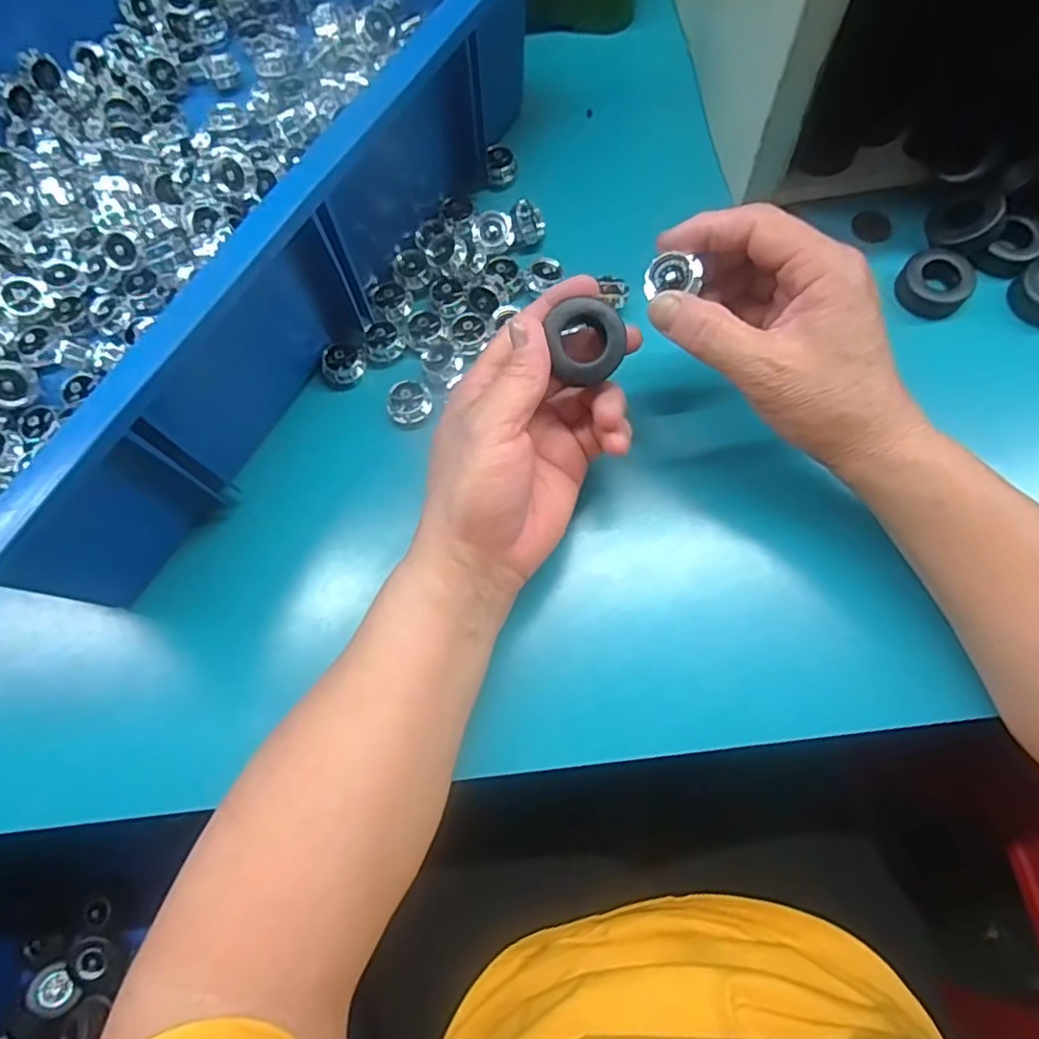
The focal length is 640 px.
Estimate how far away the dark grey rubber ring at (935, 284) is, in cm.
36.1
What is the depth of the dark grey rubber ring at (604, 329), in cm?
28.4
